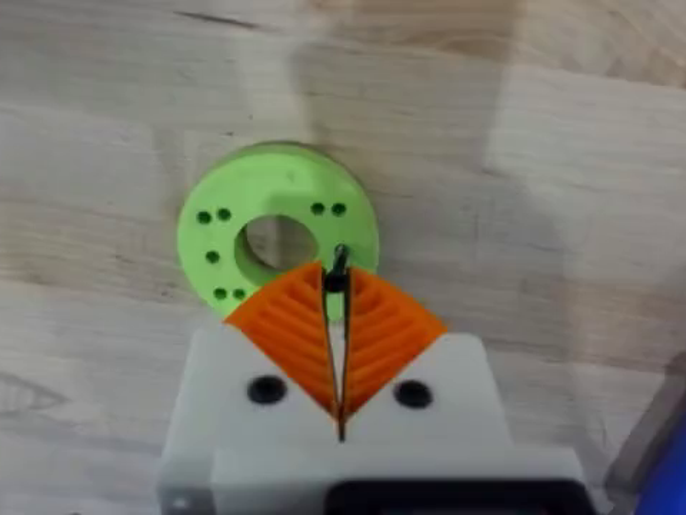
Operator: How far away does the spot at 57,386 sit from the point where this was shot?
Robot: 29.1 cm
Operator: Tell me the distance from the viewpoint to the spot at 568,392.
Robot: 28.3 cm
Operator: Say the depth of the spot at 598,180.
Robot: 22.8 cm
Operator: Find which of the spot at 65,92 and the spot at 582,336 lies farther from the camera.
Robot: The spot at 582,336
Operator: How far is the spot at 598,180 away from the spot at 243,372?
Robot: 17.4 cm
